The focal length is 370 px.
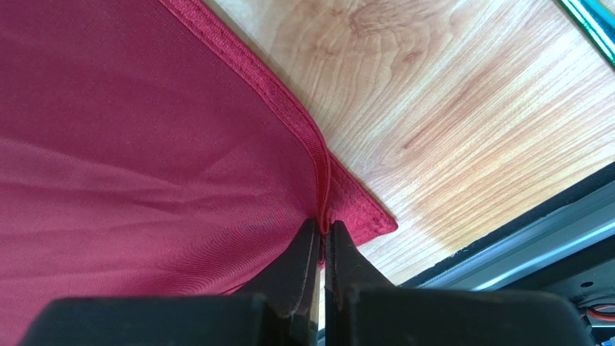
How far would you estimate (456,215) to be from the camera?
0.164 m

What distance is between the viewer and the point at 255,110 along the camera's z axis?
4.98 inches

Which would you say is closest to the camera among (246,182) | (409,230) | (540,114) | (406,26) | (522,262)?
(406,26)

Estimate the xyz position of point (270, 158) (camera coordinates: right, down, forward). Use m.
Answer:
(-0.014, -0.005, 0.142)

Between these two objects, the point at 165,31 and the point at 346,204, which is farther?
the point at 346,204

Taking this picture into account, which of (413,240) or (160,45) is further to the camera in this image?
(413,240)

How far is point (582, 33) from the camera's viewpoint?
104 millimetres

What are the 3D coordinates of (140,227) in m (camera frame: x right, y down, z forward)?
(-0.077, 0.025, 0.173)

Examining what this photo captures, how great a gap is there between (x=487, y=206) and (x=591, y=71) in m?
0.066

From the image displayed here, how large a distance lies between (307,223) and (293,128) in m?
0.036

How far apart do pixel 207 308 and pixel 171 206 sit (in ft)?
0.451

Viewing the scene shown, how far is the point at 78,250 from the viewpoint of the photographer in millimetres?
185

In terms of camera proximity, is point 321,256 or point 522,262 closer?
point 321,256

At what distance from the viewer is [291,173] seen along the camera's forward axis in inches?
5.77

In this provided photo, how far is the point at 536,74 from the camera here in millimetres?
114

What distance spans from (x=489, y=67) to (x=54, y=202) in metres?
0.175

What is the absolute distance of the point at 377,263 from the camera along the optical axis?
193 mm

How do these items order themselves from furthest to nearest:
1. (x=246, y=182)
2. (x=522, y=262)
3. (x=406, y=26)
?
(x=522, y=262) > (x=246, y=182) > (x=406, y=26)

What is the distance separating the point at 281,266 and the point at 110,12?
0.273ft

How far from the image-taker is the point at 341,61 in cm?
11.2

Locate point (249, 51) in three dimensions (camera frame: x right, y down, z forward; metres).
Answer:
(-0.017, -0.036, 0.111)

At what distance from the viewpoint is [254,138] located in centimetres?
13.5

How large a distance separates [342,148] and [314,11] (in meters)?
0.050
